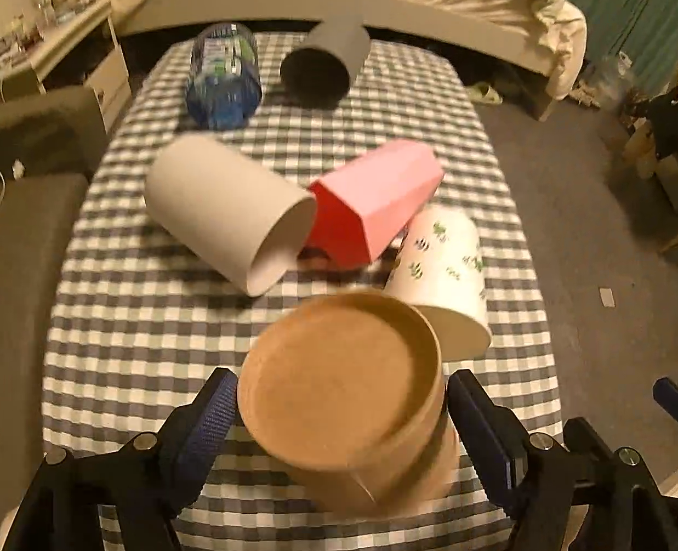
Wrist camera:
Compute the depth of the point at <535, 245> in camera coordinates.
Approx. 0.935 metres
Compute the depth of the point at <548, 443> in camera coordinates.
Approx. 0.065 metres
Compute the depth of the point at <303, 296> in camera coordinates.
Approx. 0.223 metres
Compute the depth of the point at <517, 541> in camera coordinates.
Approx. 0.039 metres
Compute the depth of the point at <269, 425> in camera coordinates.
Approx. 0.094 metres
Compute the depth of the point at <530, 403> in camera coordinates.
Approx. 0.210 metres
